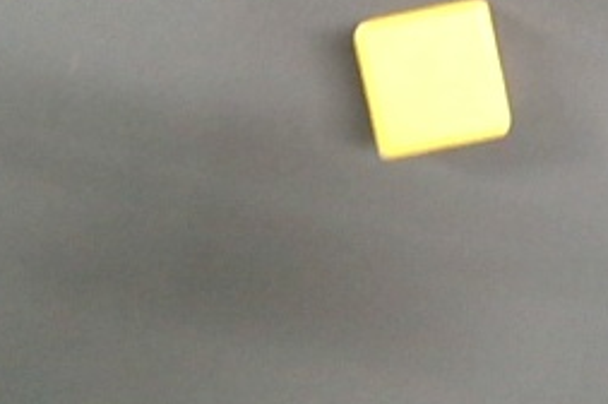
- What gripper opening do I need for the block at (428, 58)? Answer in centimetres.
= 4.9
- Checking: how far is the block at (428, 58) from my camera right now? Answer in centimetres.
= 33.6
